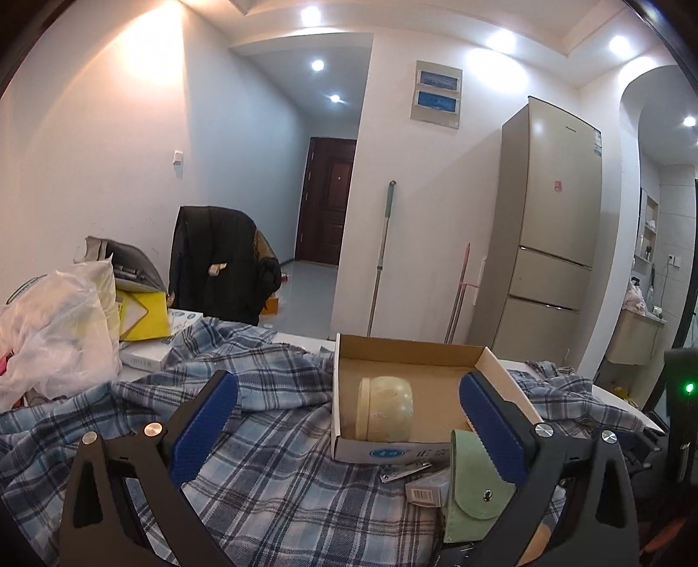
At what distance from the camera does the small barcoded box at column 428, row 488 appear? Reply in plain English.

The camera is 6.3 inches from the small barcoded box at column 428, row 488.

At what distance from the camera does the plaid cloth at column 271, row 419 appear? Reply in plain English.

The camera is 10.0 inches from the plaid cloth at column 271, row 419.

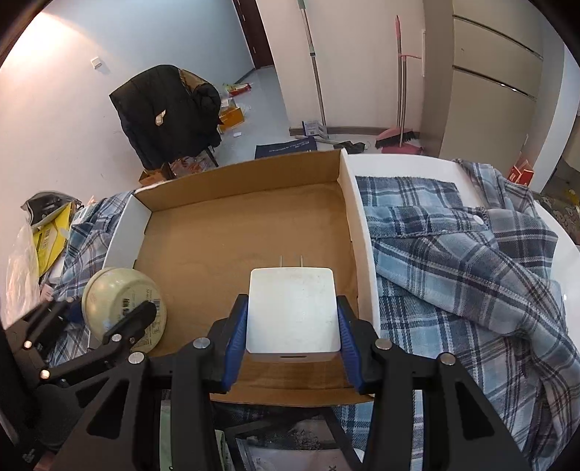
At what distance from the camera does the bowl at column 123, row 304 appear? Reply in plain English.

The camera is 4.8 inches from the bowl at column 123, row 304.

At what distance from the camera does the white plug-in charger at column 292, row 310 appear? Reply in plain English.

The camera is 4.2 inches from the white plug-in charger at column 292, row 310.

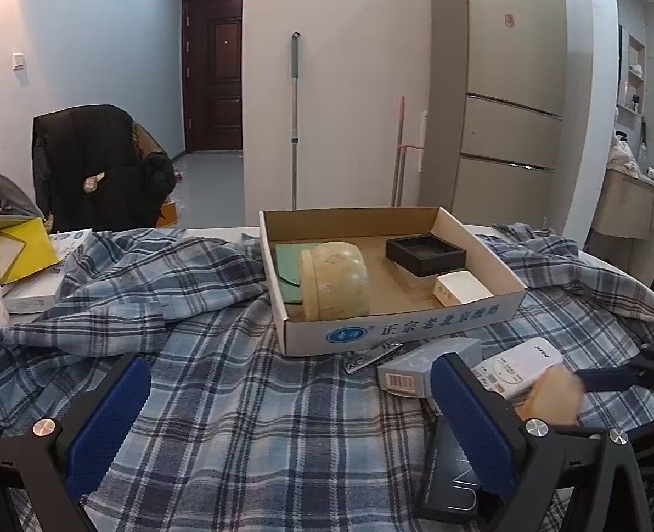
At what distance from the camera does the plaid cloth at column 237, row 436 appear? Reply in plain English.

The camera is 7.2 inches from the plaid cloth at column 237, row 436.

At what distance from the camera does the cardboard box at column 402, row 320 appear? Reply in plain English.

The camera is 10.0 inches from the cardboard box at column 402, row 320.

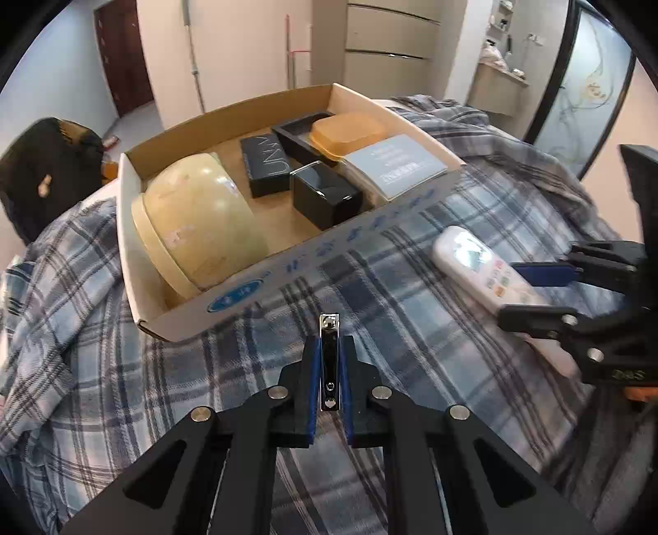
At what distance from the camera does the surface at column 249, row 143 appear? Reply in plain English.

The camera is 7.4 inches from the surface at column 249, row 143.

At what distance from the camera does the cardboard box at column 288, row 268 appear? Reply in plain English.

The camera is 5.0 inches from the cardboard box at column 288, row 268.

